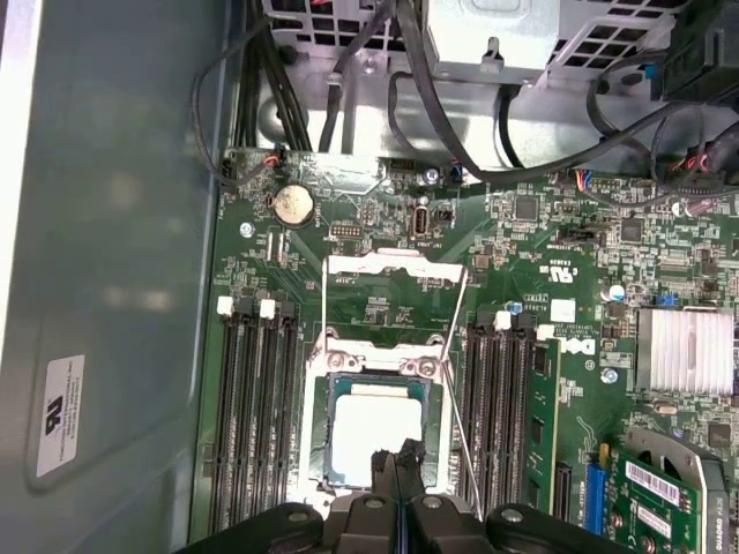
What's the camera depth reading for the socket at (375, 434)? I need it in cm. 22.6 centimetres.
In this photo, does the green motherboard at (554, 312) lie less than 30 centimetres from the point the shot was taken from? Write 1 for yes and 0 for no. 1
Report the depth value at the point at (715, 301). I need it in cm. 24.4 centimetres.
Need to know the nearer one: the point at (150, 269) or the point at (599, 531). The point at (150, 269).
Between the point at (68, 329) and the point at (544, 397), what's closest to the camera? The point at (68, 329).
